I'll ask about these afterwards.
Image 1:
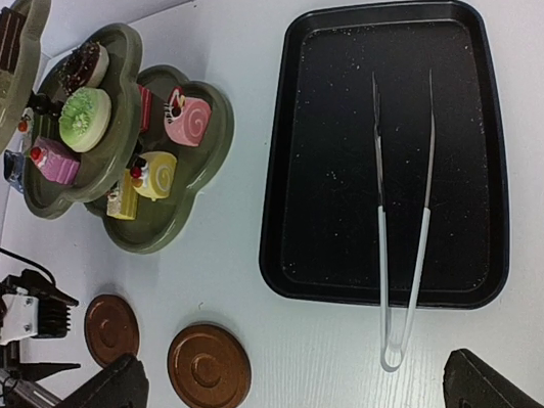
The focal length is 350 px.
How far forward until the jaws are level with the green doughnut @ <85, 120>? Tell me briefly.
23.4 centimeters from the fingertips.

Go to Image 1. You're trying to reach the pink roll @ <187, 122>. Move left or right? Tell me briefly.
Hmm, left.

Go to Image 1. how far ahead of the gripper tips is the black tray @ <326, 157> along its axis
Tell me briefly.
Approximately 29.7 centimeters.

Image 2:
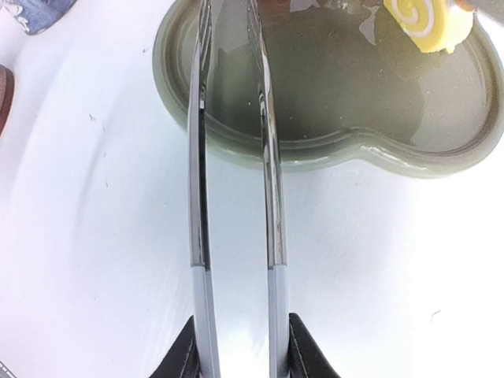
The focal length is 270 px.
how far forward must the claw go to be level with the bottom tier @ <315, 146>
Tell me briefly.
Roughly 7.7 centimeters.

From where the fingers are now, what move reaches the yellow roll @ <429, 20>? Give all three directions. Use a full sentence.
Head 10.6 centimeters to the right, 12.7 centimeters up and 7.9 centimeters forward.

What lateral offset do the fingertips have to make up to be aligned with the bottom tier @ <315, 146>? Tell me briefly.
3.9 centimeters to the right, roughly.

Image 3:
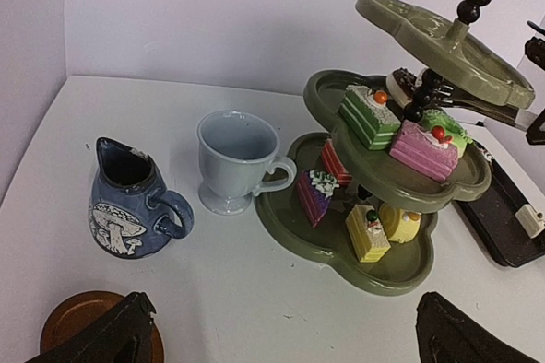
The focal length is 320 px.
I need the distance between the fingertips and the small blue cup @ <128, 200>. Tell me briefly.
approx 20.1 centimeters

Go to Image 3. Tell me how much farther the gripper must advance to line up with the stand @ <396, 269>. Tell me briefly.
It's 19.4 centimeters.

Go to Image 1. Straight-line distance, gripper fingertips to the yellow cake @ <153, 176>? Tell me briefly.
That's about 36.3 centimeters.

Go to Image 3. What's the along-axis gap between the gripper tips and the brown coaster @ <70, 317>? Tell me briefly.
Approx. 5.9 centimeters.

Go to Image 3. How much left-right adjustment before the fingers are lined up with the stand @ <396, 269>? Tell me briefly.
Looks like 13.4 centimeters to the right.

